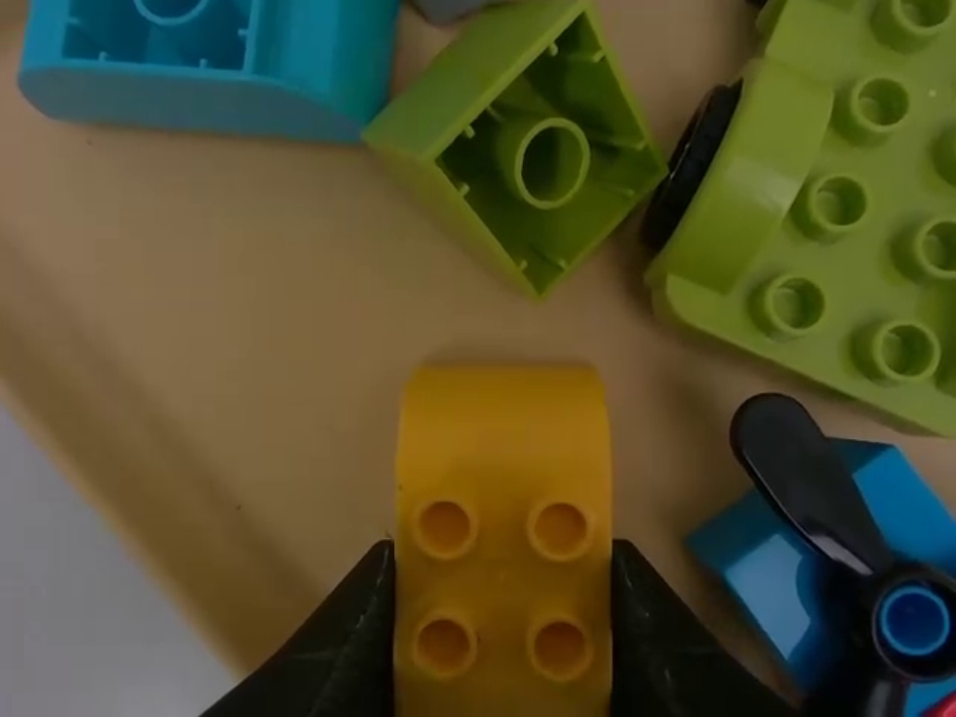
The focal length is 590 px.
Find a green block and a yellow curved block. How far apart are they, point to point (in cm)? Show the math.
Green block: at (519, 135), depth ≈ 8.7 cm
Yellow curved block: at (502, 538), depth ≈ 8.2 cm
Difference in the image plane ≈ 5.9 cm
Depth difference = 8.7 - 8.2 = 0.5 cm
Distance = √(difference in the image plane² + depth difference²) = √(5.9² + 0.5²) = 5.9 cm
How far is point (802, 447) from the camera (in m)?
0.08
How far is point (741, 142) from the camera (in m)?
0.08
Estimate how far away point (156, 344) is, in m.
0.11
